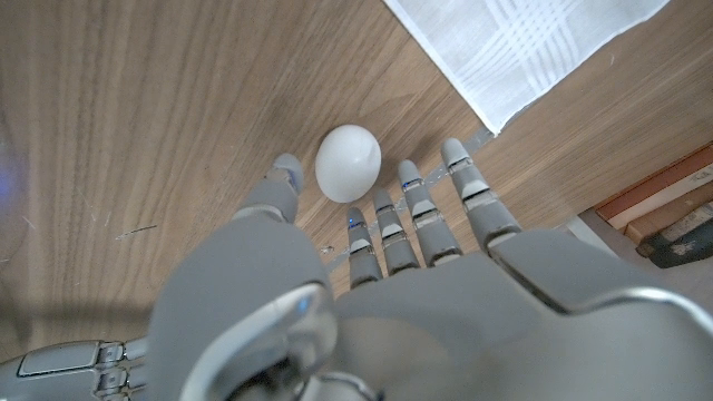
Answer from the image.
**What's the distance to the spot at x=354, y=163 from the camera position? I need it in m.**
About 0.155 m.

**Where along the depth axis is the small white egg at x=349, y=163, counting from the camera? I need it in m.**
Approximately 0.155 m.

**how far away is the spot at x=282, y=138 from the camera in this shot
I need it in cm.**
Depth: 17.3 cm.

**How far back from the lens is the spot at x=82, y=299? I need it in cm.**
Roughly 26.2 cm.

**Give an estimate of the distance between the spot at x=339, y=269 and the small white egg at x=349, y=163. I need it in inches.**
That's roughly 7.9 in.

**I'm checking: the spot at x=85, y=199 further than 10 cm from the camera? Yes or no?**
yes

